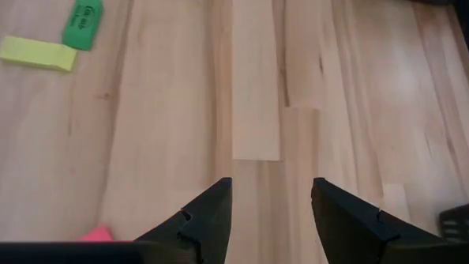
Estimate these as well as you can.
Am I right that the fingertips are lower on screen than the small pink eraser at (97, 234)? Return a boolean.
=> False
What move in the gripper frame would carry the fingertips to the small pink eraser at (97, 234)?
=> Left: 0.113 meters, down: 0.060 meters and forward: 0.042 meters
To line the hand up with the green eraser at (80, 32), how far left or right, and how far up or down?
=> Left: 0.153 meters and up: 0.069 meters
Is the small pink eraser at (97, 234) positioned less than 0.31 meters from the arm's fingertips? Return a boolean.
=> True
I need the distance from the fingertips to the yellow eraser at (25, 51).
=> 0.225 meters
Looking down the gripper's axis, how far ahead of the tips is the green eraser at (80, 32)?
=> 0.135 meters
